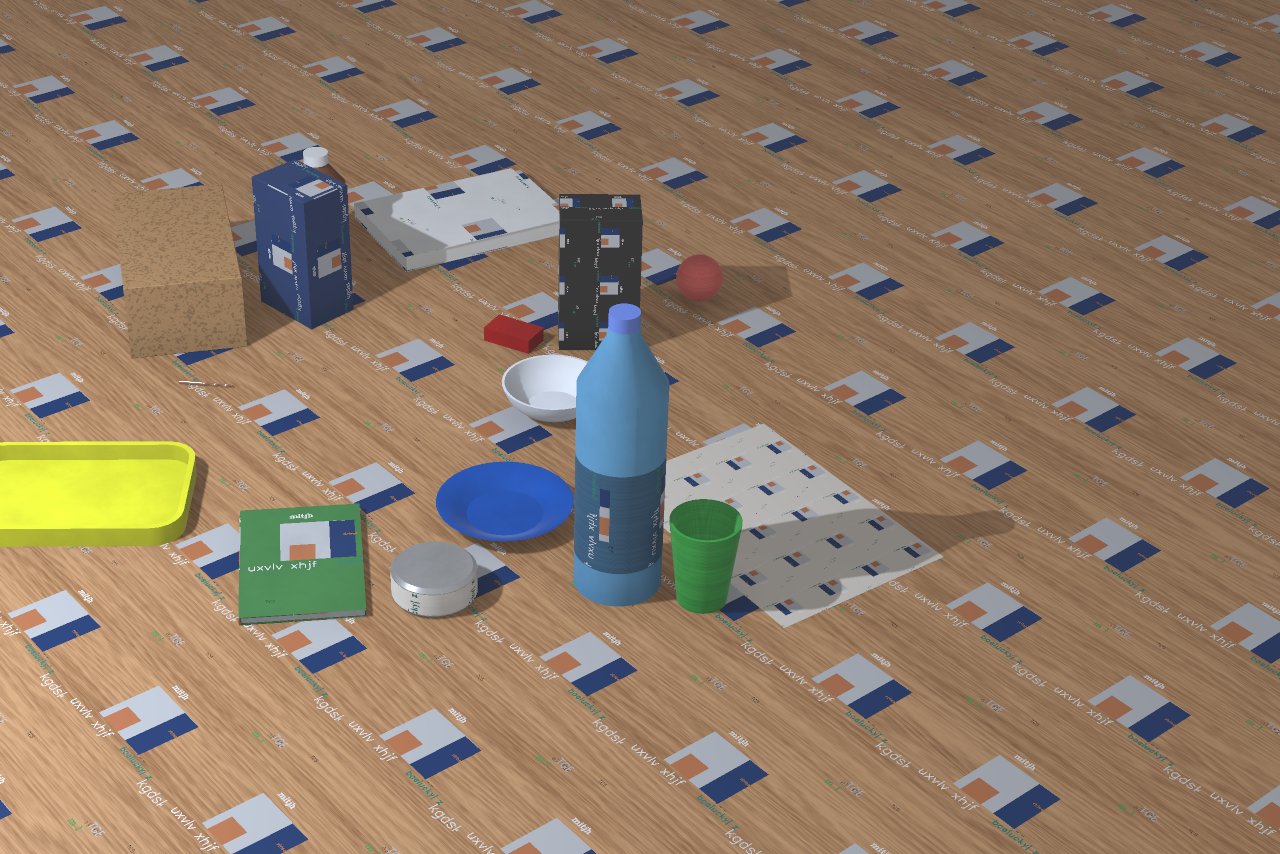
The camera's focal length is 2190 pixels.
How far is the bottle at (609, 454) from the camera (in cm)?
209.4
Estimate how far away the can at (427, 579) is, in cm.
211.3
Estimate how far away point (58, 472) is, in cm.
231.9
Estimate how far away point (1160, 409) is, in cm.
249.0
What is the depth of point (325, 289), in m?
2.573
